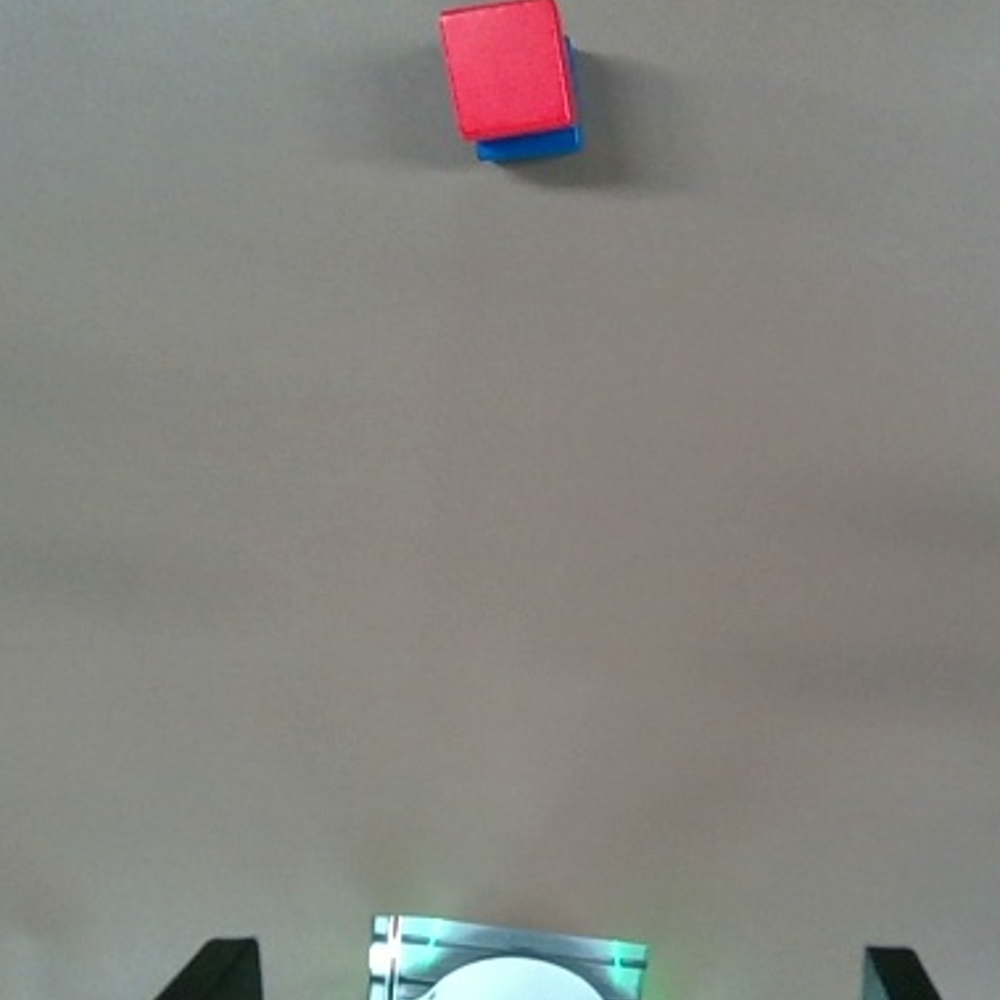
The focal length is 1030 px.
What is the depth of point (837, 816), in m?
0.68
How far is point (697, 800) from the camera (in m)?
0.68
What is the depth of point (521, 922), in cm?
71.5
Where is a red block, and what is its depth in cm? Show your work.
Position in the image: (507, 54)
Opposite edges: (450, 78), (568, 59)
Size in the image = sqrt((568 - 450)^2 + (78 - 59)^2) = 120 px
True size ≈ 5.0 cm
Depth = focal length * true size / size in the image = 1030 * 5.0 / 120 = 42.9 cm
